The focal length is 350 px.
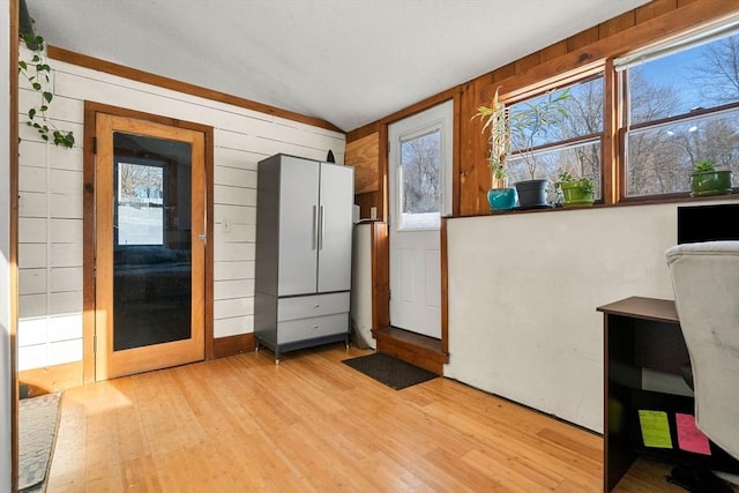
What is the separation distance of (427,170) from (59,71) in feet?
9.56

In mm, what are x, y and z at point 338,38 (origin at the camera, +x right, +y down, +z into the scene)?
(-217, -1473, 2486)

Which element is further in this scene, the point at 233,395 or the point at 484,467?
the point at 233,395

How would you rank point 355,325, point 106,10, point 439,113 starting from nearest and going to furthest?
1. point 106,10
2. point 439,113
3. point 355,325

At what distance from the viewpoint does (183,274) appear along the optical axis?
3018 mm

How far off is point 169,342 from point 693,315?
3310 millimetres

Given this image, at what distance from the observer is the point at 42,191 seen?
2441 mm

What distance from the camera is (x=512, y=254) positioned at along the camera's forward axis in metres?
2.31

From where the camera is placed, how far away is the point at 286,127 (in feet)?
11.8

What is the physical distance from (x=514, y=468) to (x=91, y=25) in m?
3.67

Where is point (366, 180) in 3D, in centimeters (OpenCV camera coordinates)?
(-3, -71, 377)

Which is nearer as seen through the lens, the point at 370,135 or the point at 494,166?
the point at 494,166

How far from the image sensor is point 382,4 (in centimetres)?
213

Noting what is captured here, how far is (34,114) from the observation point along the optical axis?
2.39 meters

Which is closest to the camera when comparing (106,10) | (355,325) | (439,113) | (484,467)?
(484,467)

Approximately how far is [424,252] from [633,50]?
197 centimetres

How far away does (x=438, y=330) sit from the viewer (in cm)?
310

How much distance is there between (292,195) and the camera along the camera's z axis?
3.10 meters

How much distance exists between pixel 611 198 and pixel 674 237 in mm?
460

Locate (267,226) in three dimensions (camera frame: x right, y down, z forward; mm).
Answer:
(-934, -179, 3205)

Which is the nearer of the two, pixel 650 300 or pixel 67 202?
pixel 650 300

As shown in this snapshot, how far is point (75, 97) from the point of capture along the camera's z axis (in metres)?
2.57

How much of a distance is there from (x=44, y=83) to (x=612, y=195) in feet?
12.6
